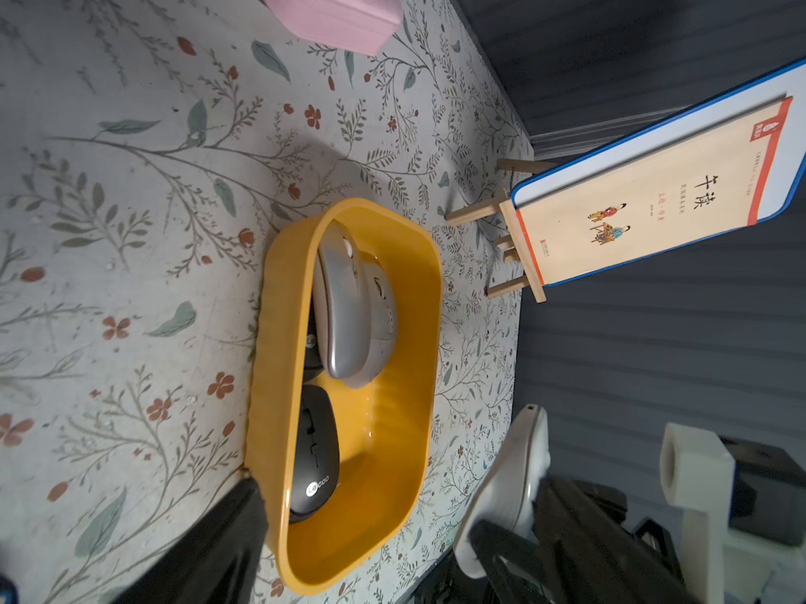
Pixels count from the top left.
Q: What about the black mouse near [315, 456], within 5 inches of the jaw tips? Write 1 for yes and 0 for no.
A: 0
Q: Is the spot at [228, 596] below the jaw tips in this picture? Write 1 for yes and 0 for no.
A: 1
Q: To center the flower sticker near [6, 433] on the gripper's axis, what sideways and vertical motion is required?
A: left by 6.6 inches, down by 1.0 inches
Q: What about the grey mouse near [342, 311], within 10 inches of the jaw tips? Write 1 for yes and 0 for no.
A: 1
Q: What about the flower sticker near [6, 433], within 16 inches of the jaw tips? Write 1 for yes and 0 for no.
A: 1
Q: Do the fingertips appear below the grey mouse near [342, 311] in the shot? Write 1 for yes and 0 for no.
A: 1
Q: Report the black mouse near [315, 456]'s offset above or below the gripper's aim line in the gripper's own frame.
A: down by 4.6 inches
